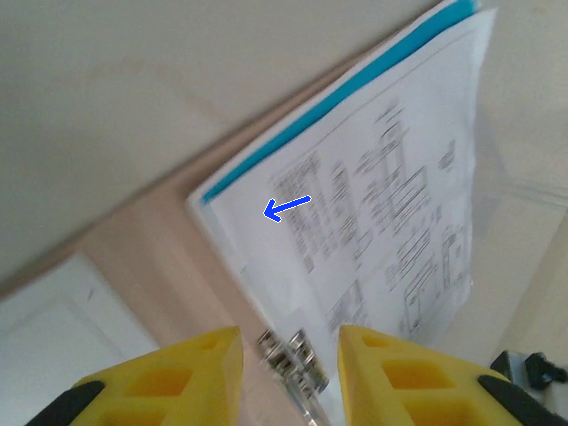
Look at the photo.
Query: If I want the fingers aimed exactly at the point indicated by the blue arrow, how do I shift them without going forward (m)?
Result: 0.01 to the left, then 0.00 up
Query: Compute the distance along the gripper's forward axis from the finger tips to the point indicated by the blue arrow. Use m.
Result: 0.07
